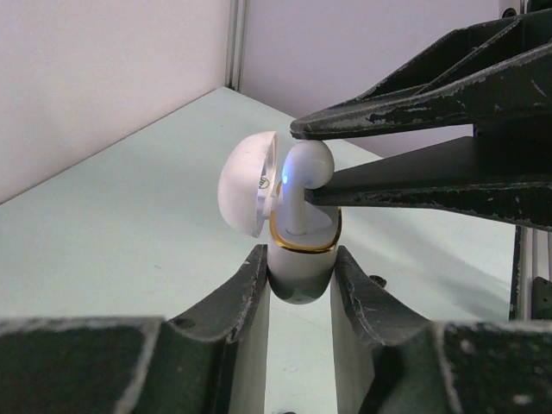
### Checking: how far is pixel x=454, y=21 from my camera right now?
Depth: 63 centimetres.

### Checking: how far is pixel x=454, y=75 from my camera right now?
Depth: 11 centimetres.

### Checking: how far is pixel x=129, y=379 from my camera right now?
Depth: 4 centimetres.

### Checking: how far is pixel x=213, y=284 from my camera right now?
Depth: 50 centimetres.

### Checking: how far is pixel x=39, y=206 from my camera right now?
Depth: 55 centimetres.

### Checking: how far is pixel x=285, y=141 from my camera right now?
Depth: 77 centimetres.

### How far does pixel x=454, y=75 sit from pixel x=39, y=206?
Close to 59 centimetres.

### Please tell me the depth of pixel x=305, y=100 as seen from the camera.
I'd estimate 87 centimetres.

